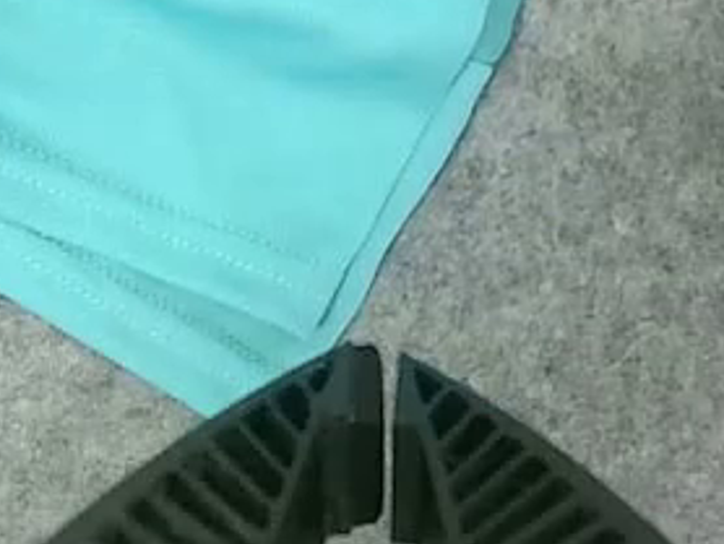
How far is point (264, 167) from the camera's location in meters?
0.264

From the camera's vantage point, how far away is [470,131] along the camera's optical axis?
0.266 metres

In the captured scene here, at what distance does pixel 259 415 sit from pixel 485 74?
0.514 ft

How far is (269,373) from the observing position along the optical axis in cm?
26.9

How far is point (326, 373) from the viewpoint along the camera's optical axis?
134 millimetres

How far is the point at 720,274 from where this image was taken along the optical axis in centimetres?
27.3

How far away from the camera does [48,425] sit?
27.0 cm

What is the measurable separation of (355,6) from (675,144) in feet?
0.265

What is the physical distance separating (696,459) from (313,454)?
0.182 meters

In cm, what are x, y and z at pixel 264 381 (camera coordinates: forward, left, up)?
(26.9, 2.2, -2.4)

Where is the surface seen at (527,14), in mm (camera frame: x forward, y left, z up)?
(263, -38, 59)

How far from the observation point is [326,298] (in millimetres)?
267

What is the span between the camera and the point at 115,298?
26.6 cm

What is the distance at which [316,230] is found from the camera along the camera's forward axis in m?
0.266

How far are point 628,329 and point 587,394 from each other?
0.060ft

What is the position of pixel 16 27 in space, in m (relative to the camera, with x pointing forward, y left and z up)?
(0.258, 0.074, 0.053)
